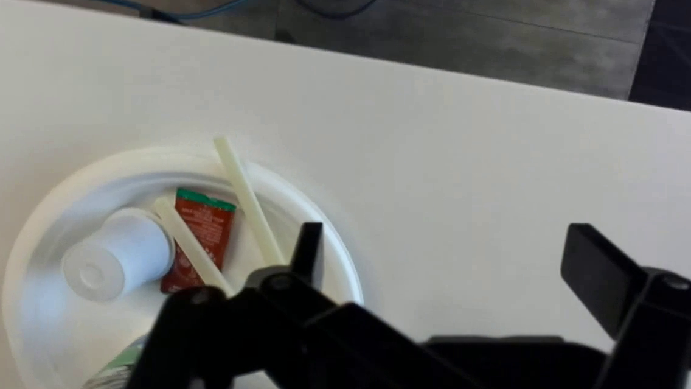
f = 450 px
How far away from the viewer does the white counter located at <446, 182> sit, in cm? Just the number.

29.3

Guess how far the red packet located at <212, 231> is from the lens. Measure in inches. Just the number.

11.3

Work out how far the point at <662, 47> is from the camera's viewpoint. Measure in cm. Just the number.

109.3

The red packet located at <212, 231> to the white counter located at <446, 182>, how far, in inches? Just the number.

6.1

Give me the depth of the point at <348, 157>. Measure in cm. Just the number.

28.8

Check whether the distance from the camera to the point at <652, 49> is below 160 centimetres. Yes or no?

yes

